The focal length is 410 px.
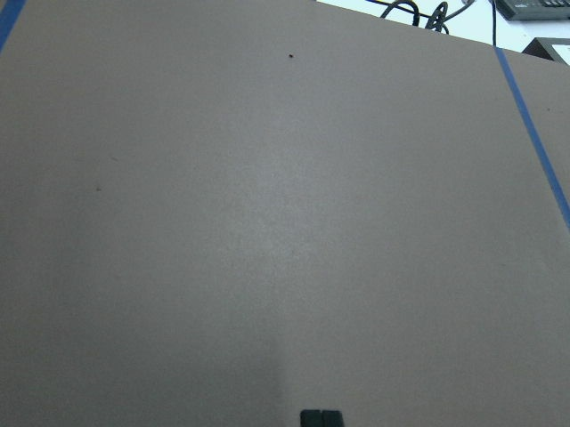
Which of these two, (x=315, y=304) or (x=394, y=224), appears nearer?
(x=315, y=304)

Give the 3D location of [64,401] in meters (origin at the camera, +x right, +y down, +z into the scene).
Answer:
(-0.090, 0.077, 0.167)

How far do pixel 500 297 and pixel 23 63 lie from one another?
1.062 feet

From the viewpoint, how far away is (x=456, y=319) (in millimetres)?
240

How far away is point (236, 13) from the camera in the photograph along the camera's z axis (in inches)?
12.75

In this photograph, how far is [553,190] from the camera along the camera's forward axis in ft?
1.061

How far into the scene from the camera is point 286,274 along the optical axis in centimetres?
22.4

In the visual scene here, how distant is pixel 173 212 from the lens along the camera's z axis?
0.223 m

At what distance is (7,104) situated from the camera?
228mm

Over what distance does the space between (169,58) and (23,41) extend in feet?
0.286

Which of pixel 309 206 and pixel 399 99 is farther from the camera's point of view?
pixel 399 99

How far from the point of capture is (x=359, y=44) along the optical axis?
34.9 cm

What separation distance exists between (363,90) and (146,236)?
0.202m

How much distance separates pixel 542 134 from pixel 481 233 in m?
0.145

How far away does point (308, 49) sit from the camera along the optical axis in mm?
327

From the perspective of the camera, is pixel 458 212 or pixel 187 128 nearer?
pixel 187 128

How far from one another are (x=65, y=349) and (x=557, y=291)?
0.957 ft

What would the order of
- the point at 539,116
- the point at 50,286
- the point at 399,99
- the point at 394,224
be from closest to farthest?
the point at 50,286, the point at 394,224, the point at 399,99, the point at 539,116

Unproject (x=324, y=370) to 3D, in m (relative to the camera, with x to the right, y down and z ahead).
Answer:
(0.019, 0.078, 0.203)

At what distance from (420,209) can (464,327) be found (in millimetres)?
79

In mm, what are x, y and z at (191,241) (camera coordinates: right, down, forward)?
(-50, 16, 218)

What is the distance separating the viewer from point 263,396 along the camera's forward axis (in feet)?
0.620

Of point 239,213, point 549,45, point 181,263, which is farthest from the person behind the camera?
point 549,45
